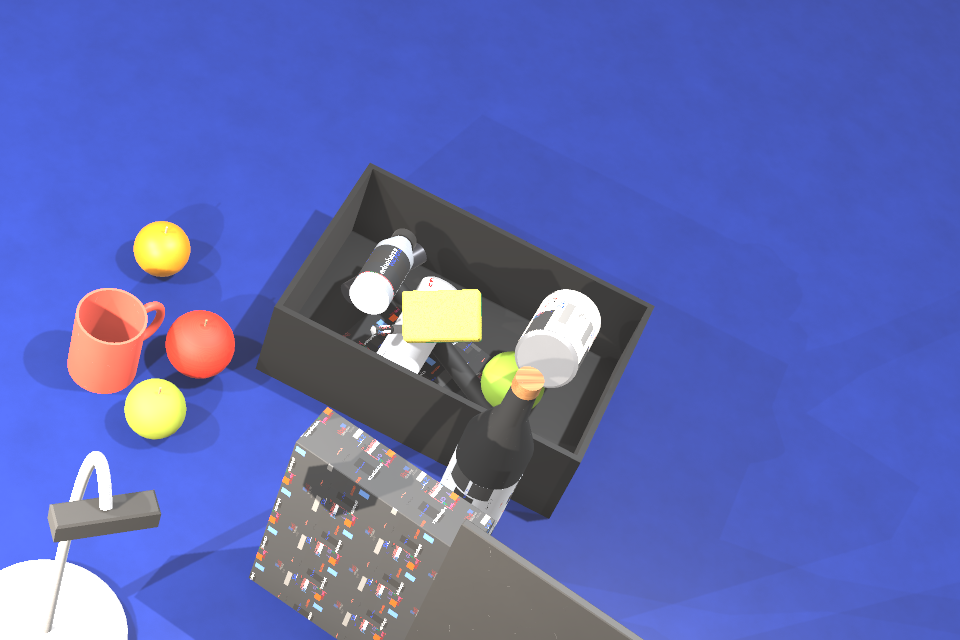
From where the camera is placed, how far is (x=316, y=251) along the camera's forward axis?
2230 millimetres

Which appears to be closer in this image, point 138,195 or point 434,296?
point 434,296

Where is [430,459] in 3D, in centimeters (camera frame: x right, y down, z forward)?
(-5.7, 16.0, 224.7)

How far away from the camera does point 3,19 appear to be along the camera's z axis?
2.480 metres

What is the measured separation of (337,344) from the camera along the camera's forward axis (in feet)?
7.119

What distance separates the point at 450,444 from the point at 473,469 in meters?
0.174

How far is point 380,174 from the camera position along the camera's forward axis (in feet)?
7.650

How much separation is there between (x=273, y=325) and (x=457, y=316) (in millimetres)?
207

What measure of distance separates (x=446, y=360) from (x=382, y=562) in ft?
1.312

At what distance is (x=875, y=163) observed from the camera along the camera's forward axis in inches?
108.40

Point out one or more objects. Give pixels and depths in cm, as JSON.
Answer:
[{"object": "battery", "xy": [387, 329], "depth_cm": 222.0}, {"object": "bottle", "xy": [383, 272], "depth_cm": 223.1}]

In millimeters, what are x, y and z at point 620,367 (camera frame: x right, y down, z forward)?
(161, 55, 2246)

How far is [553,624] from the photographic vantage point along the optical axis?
169.8 cm

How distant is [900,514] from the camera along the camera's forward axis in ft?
7.816

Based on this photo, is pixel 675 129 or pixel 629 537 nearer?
pixel 629 537

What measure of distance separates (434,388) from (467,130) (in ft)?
1.752

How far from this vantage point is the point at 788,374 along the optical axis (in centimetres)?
247.1

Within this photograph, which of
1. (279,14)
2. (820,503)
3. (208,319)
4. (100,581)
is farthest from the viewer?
(279,14)
